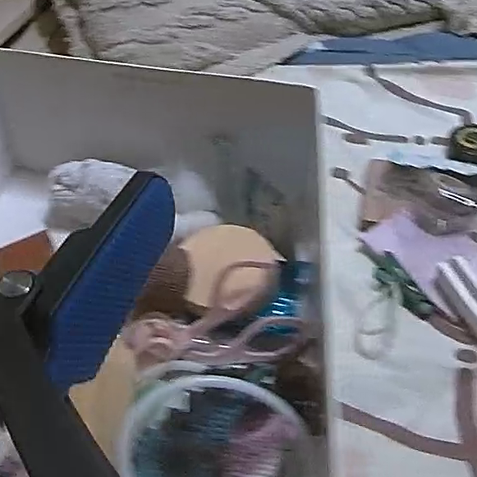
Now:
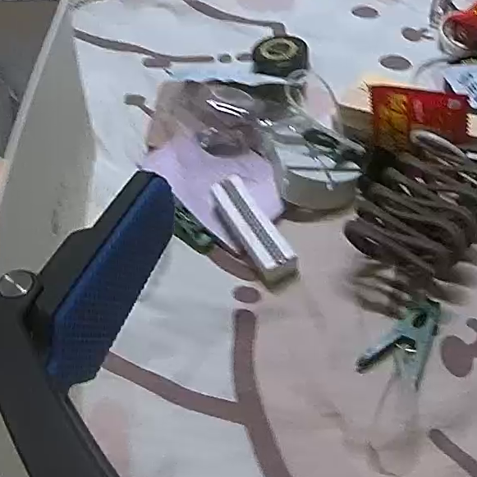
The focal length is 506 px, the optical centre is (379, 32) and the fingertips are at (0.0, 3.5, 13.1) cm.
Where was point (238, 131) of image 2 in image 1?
[462, 217]
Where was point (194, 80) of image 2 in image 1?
[408, 164]
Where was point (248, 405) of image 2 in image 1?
[469, 446]
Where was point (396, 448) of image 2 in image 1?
out of view
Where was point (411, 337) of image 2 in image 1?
out of view
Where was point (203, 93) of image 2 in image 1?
[426, 179]
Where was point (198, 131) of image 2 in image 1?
[421, 213]
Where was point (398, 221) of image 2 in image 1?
out of view
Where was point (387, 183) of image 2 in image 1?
out of view
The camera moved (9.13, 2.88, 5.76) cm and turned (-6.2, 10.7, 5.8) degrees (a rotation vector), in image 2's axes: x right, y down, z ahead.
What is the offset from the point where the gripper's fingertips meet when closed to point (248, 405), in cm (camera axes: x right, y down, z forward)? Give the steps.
In image 1: (469, 446)
Lens distortion: too large to triangulate
Depth ≈ 18.1 cm
Right of the camera ≈ -6.1 cm
Down from the camera ≈ 17.3 cm
Offset = (right, down, depth) - fingertips = (-6.1, 17.3, 18.1) - (0.0, 3.5, 13.1) = (-6.1, 13.8, 5.0) cm
Would the fingertips close on that exact spot? no
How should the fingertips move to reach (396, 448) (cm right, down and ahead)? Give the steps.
In image 1: out of view, so can't triangulate
Depth ≈ 16.8 cm
Right of the camera ≈ 0.7 cm
Down from the camera ≈ 18.5 cm
Offset = (right, down, depth) - fingertips = (0.7, 18.5, 16.8) - (0.0, 3.5, 13.1) = (0.7, 15.0, 3.7) cm
Would the fingertips close on that exact spot? no
